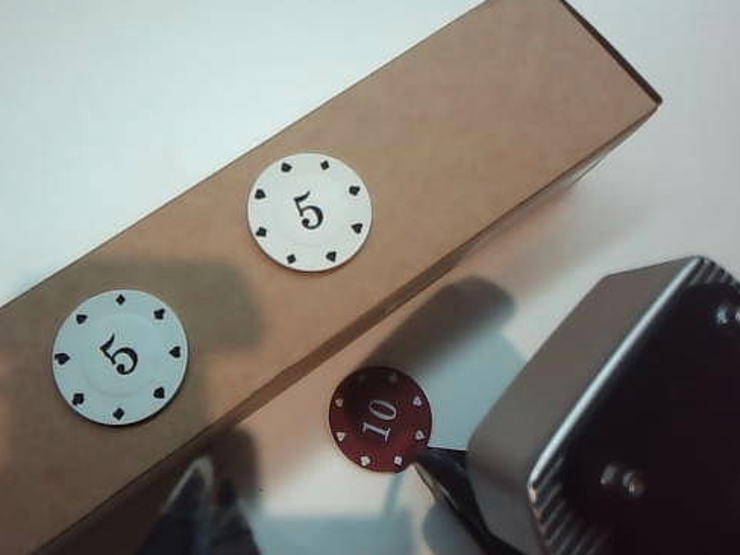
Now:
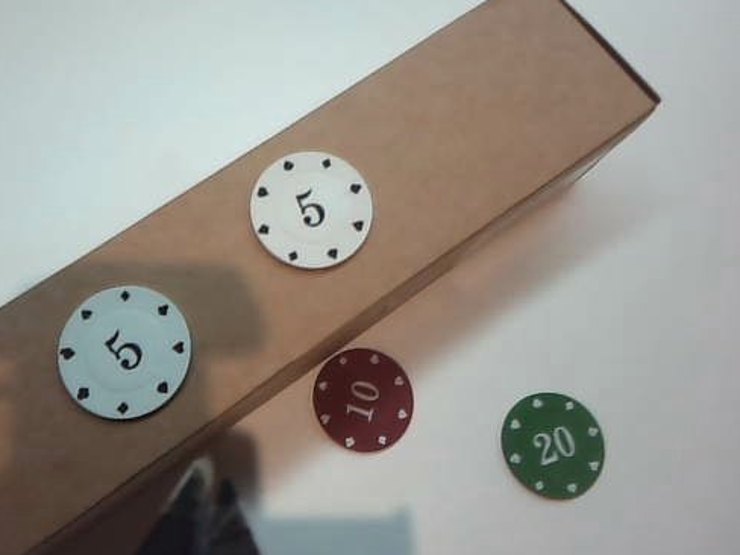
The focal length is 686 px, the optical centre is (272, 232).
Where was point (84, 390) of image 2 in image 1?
[79, 395]
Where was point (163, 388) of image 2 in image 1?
[159, 393]
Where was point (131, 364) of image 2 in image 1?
[126, 369]
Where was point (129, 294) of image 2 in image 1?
[125, 298]
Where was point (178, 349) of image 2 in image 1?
[174, 353]
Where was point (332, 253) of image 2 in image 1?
[331, 256]
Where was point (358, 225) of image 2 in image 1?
[357, 227]
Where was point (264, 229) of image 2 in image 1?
[262, 232]
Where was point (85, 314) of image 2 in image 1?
[80, 318]
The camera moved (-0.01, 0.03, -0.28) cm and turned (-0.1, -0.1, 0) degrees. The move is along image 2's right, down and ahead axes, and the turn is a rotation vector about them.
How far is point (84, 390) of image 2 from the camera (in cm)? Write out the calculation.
Match in image 1: (79, 395)
Lens distortion: small
Without the rotation = (79, 395) rotated by (0.1, 0.1, 0) degrees = (80, 394)
Shift in x = 80 - 84 = -4 px, too small to triangulate
Depth ≈ 19.8 cm
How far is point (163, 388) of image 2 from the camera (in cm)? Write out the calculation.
Match in image 1: (159, 393)
Lens distortion: small
Without the rotation = (159, 393) rotated by (0.1, 0.1, 0) degrees = (160, 392)
Shift in y = 392 - 388 = 4 px, too small to triangulate
Depth ≈ 19.9 cm
